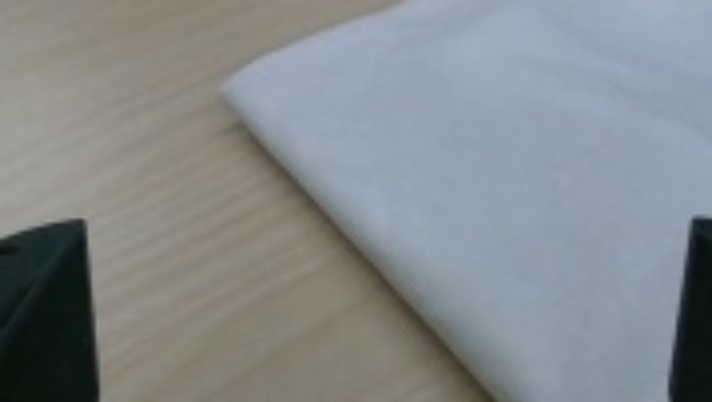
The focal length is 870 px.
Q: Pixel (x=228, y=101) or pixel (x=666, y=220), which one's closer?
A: pixel (x=666, y=220)
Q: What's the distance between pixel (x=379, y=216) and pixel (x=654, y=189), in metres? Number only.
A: 0.066
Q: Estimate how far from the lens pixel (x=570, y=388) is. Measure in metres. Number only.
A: 0.176
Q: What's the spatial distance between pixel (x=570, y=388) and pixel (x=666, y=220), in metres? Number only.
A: 0.044
